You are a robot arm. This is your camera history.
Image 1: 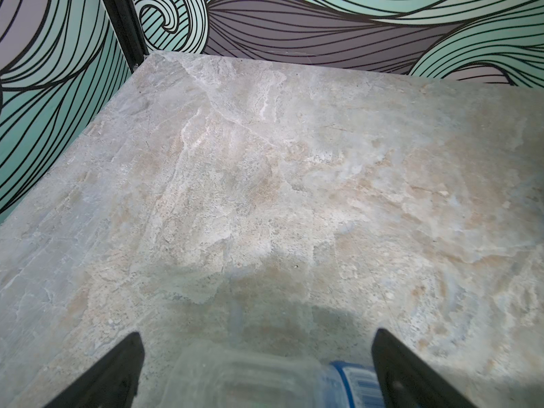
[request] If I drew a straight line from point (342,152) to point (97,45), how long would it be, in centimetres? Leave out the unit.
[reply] 36.4
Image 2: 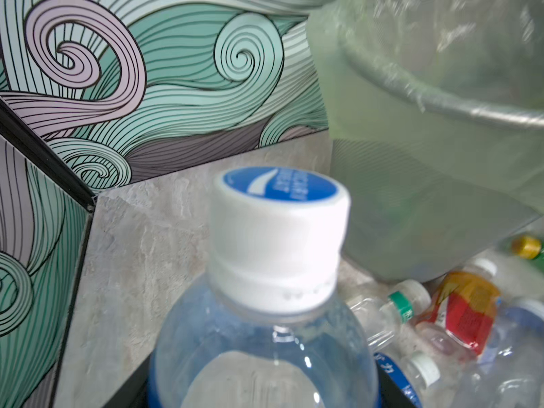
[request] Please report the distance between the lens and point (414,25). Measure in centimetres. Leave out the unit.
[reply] 30.7
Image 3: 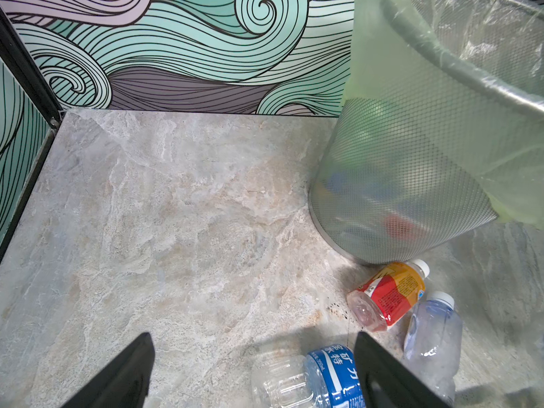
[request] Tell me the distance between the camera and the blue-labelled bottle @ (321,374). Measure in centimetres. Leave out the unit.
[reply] 26.8
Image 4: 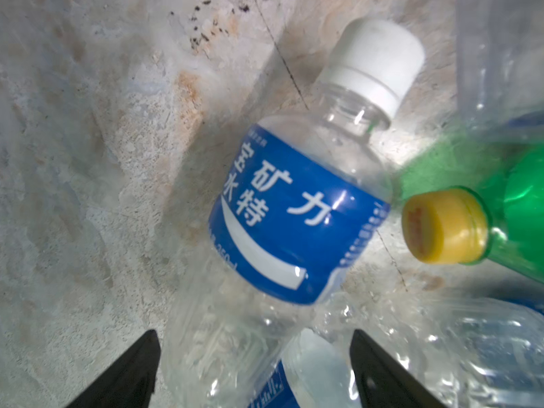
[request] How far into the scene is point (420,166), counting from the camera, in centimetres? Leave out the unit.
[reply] 13.2
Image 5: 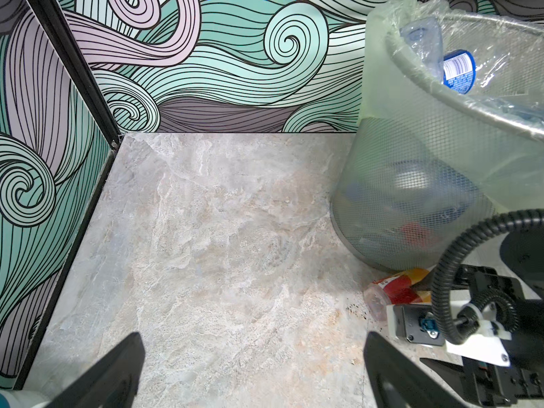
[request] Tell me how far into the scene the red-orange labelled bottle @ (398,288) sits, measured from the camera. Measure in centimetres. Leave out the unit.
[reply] 34.6
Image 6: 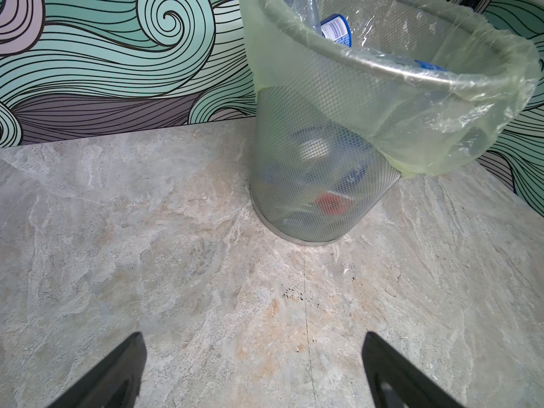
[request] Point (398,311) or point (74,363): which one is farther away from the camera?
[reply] point (398,311)
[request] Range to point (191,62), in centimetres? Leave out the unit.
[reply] 46.3
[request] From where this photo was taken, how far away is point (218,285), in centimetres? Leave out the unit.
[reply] 33.3
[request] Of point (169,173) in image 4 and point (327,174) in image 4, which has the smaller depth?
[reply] point (327,174) in image 4
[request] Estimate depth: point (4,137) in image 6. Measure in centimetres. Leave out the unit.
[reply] 39.2
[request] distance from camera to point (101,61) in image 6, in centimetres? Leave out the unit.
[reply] 39.3
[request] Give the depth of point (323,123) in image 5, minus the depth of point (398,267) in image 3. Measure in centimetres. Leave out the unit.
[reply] 27.1
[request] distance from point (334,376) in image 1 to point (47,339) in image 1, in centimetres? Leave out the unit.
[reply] 18.3
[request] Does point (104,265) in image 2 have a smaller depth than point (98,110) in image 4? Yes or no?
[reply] No.
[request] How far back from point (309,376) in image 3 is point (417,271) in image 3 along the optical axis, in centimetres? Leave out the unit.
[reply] 7.6
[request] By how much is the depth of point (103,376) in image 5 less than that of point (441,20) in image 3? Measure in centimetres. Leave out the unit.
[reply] 24.8
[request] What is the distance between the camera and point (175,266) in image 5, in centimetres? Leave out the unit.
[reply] 37.5
